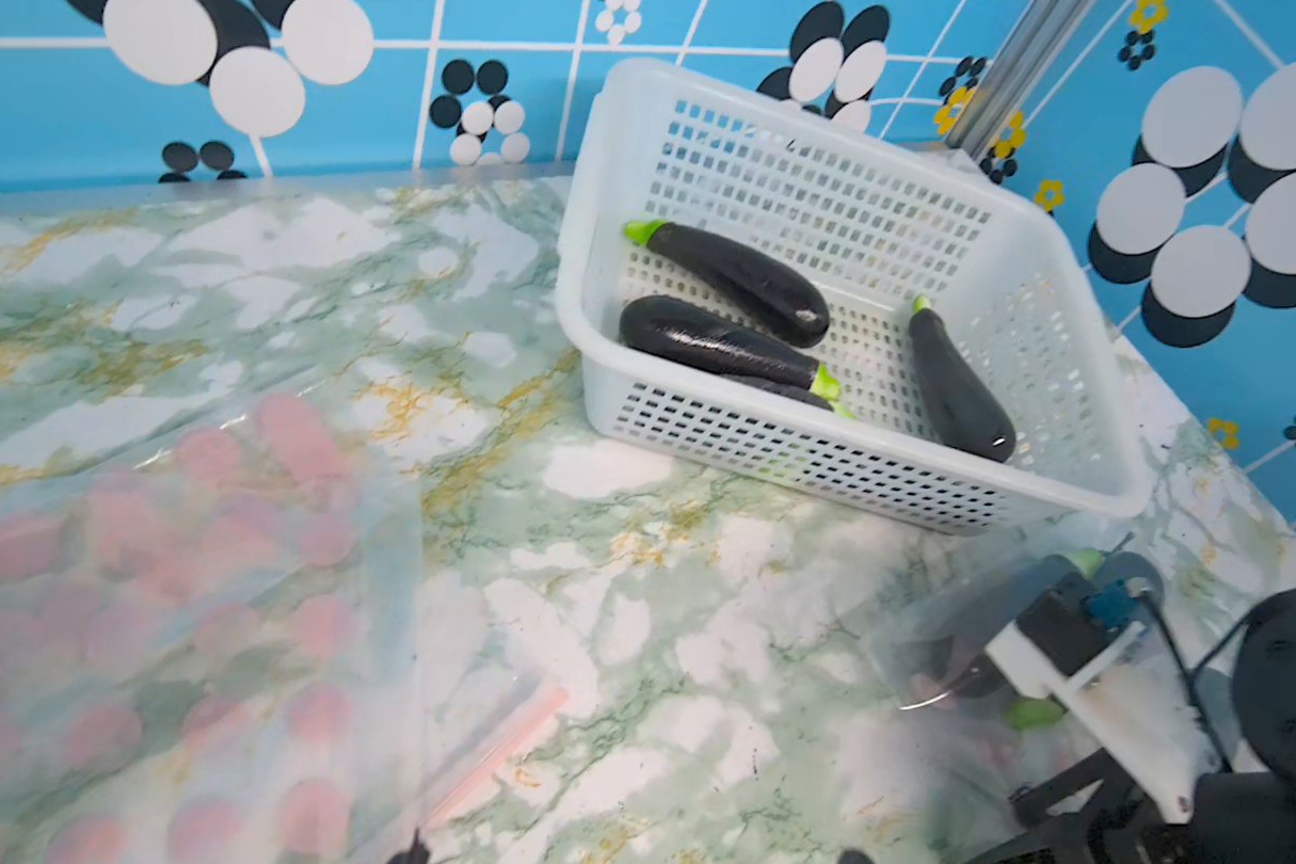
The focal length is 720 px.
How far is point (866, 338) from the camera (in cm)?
56.9
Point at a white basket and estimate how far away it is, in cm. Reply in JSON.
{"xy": [893, 225], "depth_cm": 54.7}
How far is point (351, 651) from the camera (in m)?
0.346
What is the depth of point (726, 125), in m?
0.506
